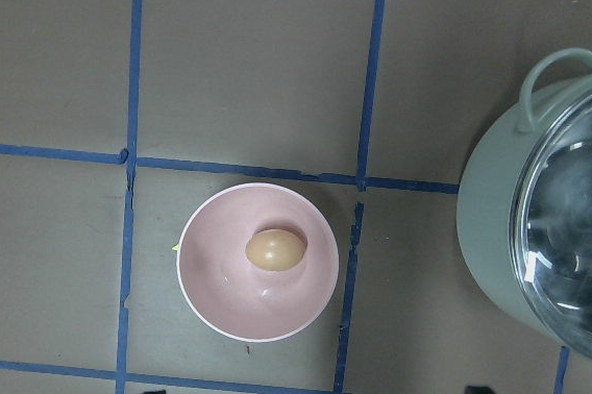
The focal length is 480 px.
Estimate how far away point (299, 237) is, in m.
0.483
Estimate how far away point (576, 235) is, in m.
0.458
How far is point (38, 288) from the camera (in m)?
0.519
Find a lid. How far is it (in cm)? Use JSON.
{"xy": [558, 226], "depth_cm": 45.9}
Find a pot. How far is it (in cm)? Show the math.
Pixel: (533, 186)
Edge pixels: (531, 71), (531, 326)
Span in pixels = 326 - 71 = 255 px
True span: about 21.1 cm
Distance = focal length * true span / span in pixels = 480 * 21.1 / 255 = 39.7 cm
